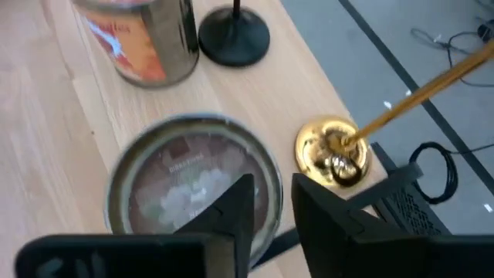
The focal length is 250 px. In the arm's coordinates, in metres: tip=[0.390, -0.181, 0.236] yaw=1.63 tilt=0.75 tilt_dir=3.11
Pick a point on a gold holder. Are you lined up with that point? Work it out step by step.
Gold holder: at (333, 154)
Where the gripper would land if lowered vertically: (252, 206)
Error right in the picture ≈ 0.063 m
Error up in the picture ≈ 0.039 m
Picture right, in the arm's axes = (cos(yaw), sin(yaw)) = (cos(1.63), sin(1.63)) = (-0.059, 0.998)
Picture up, in the arm's axes = (-sin(yaw), cos(yaw)) = (-0.998, -0.059)
Move = error right · picture right + error up · picture up = 0.063 · (-0.059, 0.998) + 0.039 · (-0.998, -0.059) = (-0.043, 0.061) m
Target = tip + move = (0.390, -0.181) + (-0.043, 0.061) = (0.347, -0.120) m
Distance to move = √((-0.043)² + 0.061²) = 0.075 m
Lined up (within 0.02 m)? 0.075 ≥ 0.02, so no
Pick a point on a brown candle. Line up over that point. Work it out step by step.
Brown candle: at (177, 196)
Where the gripper would land if lowered vertically: (252, 206)
Error right in the picture ≈ -0.057 m
Error up in the picture ≈ 0.006 m
Picture right, in the arm's axes = (cos(yaw), sin(yaw)) = (cos(1.63), sin(1.63)) = (-0.059, 0.998)
Picture up, in the arm's axes = (-sin(yaw), cos(yaw)) = (-0.998, -0.059)
Move = error right · picture right + error up · picture up = -0.057 · (-0.059, 0.998) + 0.006 · (-0.998, -0.059) = (-0.003, -0.057) m
Target = tip + move = (0.390, -0.181) + (-0.003, -0.057) = (0.387, -0.238) m
Distance to move = √((-0.003)² + (-0.057)²) = 0.057 m
Lined up already (within 0.02 m)? 0.057 ≥ 0.02, so no
